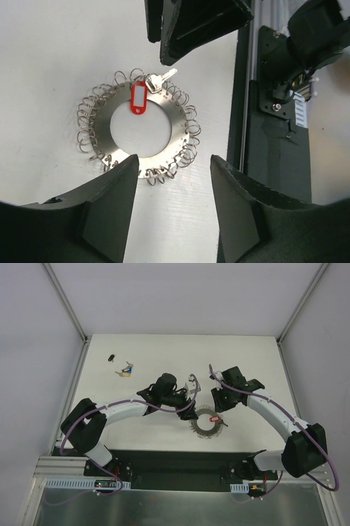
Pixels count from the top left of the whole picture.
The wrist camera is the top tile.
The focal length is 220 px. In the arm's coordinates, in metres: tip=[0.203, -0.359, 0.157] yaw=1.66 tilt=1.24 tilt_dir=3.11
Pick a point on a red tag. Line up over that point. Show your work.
Red tag: at (138, 98)
Going straight down, the gripper lands at: (138, 182)
Gap right in the picture ≈ -0.008 m
Gap up in the picture ≈ 0.117 m
Picture right, in the arm's axes = (cos(yaw), sin(yaw)) = (cos(1.66), sin(1.66)) = (-0.089, 0.996)
Picture up, in the arm's axes = (-sin(yaw), cos(yaw)) = (-0.996, -0.089)
Move = gap right · picture right + gap up · picture up = -0.008 · (-0.089, 0.996) + 0.117 · (-0.996, -0.089) = (-0.116, -0.018) m
Goal = tip + move = (0.203, -0.359) + (-0.116, -0.018) = (0.087, -0.377) m
Length of the move = √((-0.116)² + (-0.018)²) = 0.117 m
Lined up before the move (within 0.02 m)? 0.117 ≥ 0.02, so no
